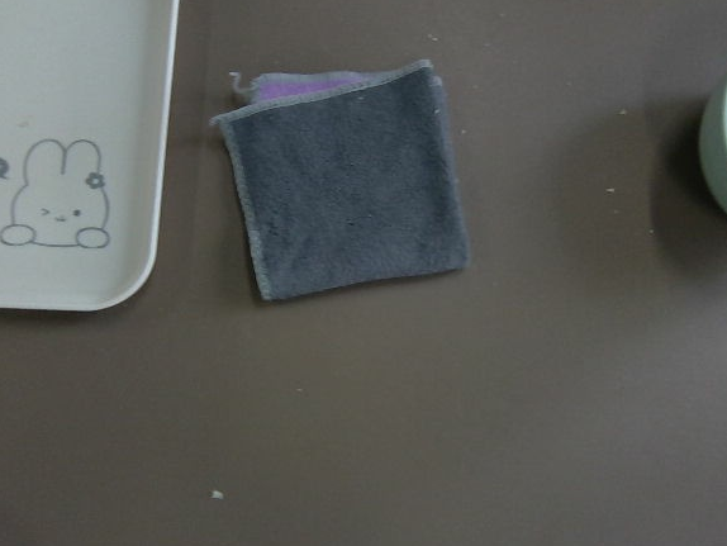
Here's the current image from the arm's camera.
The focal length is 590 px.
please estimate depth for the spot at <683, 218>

About 35.9 cm.

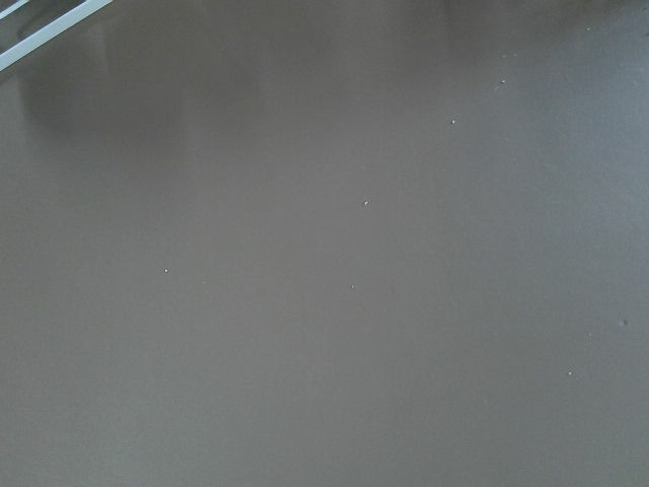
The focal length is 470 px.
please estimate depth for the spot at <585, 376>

About 37.1 cm.

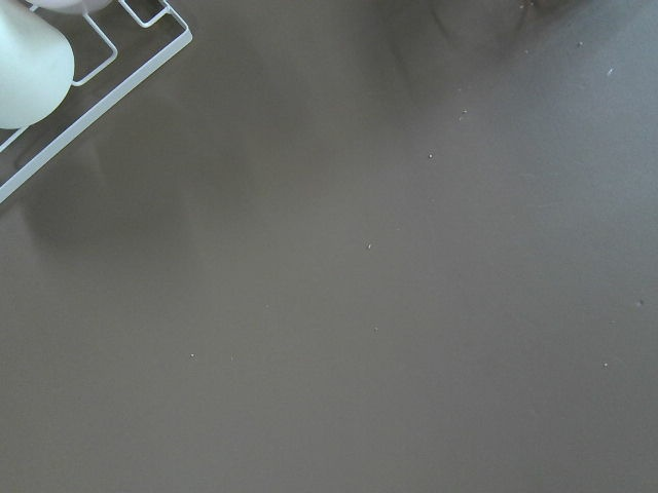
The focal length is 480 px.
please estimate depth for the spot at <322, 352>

About 37.2 cm.

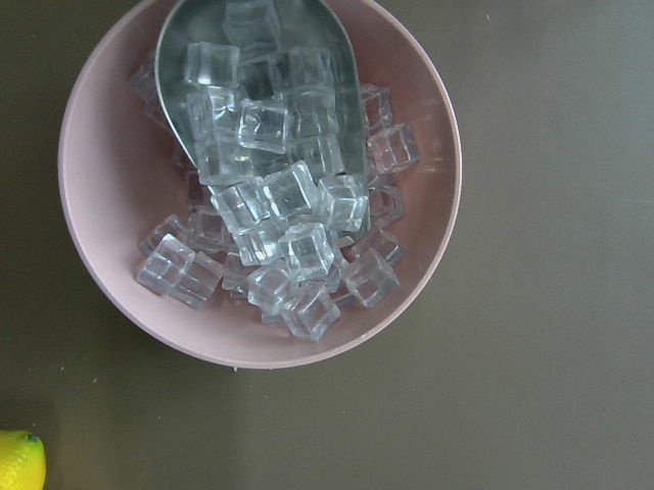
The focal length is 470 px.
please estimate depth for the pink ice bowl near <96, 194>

About 25.1 cm.

